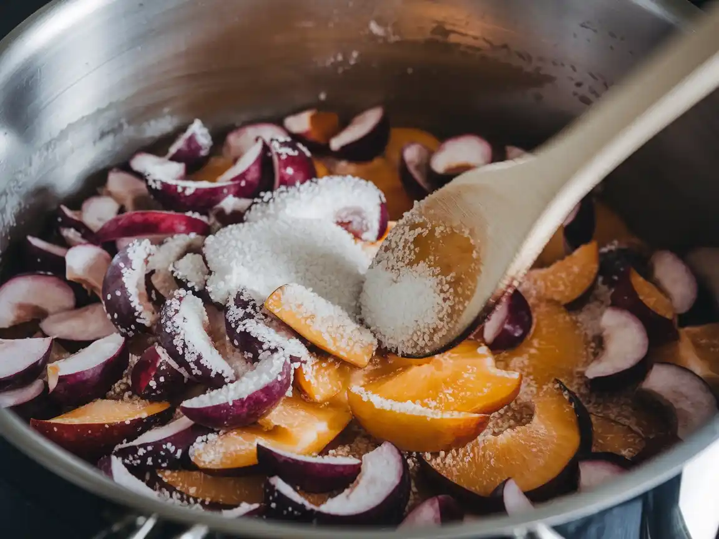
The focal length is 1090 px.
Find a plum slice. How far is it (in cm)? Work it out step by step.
Location: (518, 453)
Edges: (442, 483), (578, 428)
Span in the image = √((578 - 442)² + (483 - 428)²) = 147 px
True span ≈ 4.8 cm
Depth = focal length × true span / span in the image = 1090 × 4.8 / 147 = 35.6 cm
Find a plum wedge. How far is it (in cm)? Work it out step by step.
Location: (357, 498)
Edges: (271, 511), (409, 482)
Span in the image = √((409 - 271)² + (511 - 482)²) = 141 px
True span ≈ 4.3 cm
Depth = focal length × true span / span in the image = 1090 × 4.3 / 141 = 33.2 cm
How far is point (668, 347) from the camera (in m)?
0.397
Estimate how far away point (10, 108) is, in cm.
39.2
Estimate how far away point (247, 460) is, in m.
0.341
